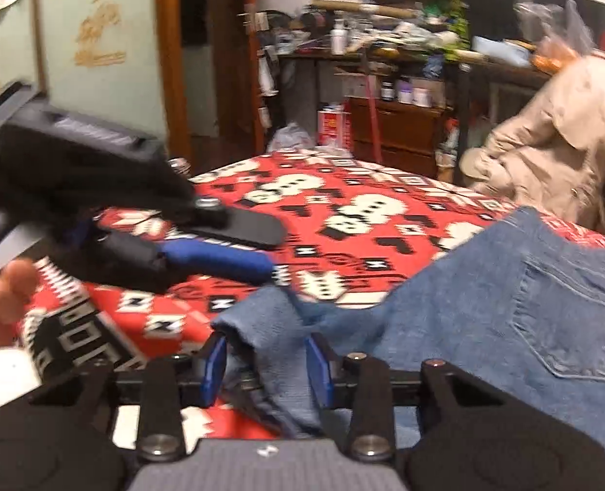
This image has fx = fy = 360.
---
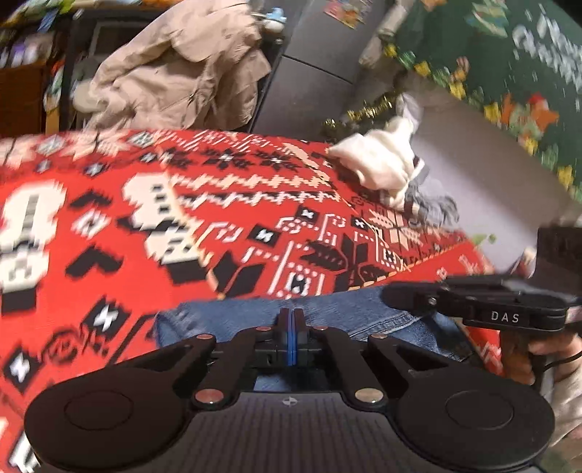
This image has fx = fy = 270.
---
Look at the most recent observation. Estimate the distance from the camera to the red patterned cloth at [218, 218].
24.8 centimetres or so.
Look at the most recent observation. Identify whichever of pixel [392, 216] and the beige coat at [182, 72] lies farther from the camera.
The beige coat at [182, 72].
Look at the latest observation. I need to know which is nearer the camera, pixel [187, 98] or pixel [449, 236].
It looks like pixel [449, 236] is nearer.
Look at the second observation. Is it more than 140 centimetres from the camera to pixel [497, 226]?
no
